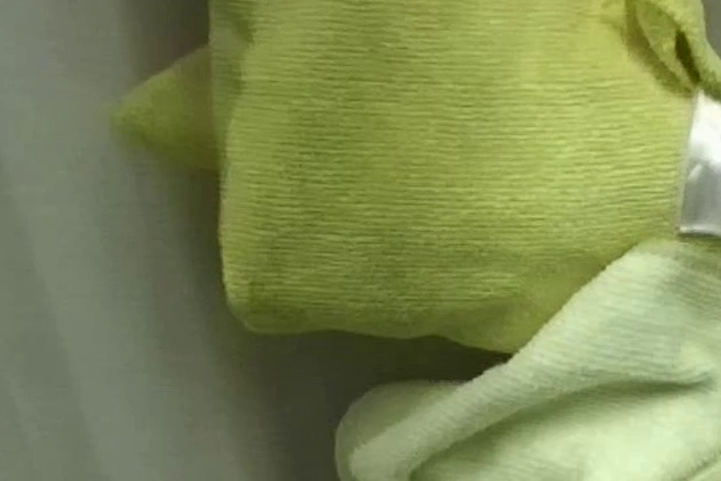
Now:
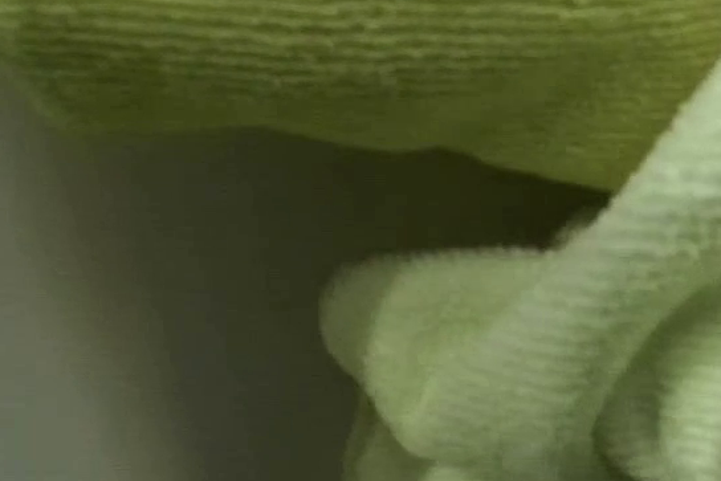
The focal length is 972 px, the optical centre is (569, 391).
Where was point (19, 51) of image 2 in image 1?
[245, 309]
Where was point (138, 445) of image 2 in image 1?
[262, 477]
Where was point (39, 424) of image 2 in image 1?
[214, 466]
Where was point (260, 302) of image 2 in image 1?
[334, 398]
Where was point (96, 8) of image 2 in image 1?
[281, 293]
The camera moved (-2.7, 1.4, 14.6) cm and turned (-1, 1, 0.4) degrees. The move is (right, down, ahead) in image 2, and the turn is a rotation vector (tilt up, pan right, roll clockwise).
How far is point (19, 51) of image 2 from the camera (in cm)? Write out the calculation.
Same point in image 1: (245, 309)
Lens distortion: small
Corrected for the turn = (245, 309) rotated by (1, -1, -0.4) degrees = (225, 294)
Shift in y = 294 - 51 = 243 px
Pixels from centre = 294 - 391 = -97 px
Depth = (focal length * move down - pixels from centre * move ahead) / shift = (972 * 1.4 - (-97) * 14.6) / 243 = (1360.8 - (-1416.2)) / 243 = 2777 / 243 = 11.4 cm
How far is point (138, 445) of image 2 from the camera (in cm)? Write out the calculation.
Same point in image 1: (262, 477)
Lens distortion: small
Corrected for the turn = (262, 477) rotated by (1, -1, -0.4) degrees = (244, 463)
Shift in x = 244 - 138 = 106 px
Pixels from centre = 244 - 569 = -325 px
Depth = (focal length * move right - pixels from centre * move ahead) / shift = (972 * (-2.7) - (-325) * 14.6) / 106 = (-2624.4 - (-4745)) / 106 = 2120.6 / 106 = 20.0 cm
